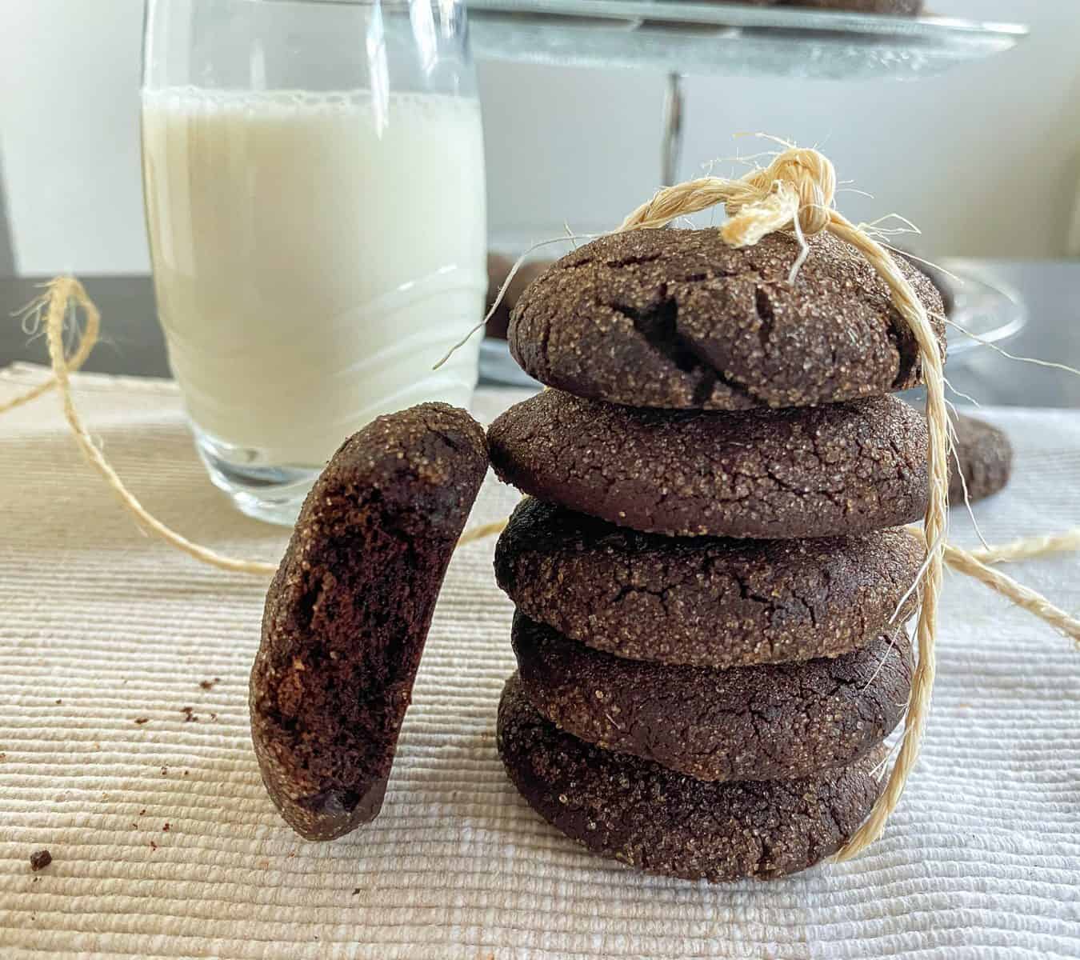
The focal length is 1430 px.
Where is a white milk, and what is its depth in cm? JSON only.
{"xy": [314, 257], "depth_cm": 29.7}
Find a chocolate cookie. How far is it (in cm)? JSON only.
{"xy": [718, 465], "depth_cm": 19.4}
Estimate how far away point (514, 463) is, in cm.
20.9
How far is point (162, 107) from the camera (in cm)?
29.3
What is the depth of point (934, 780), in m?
0.237
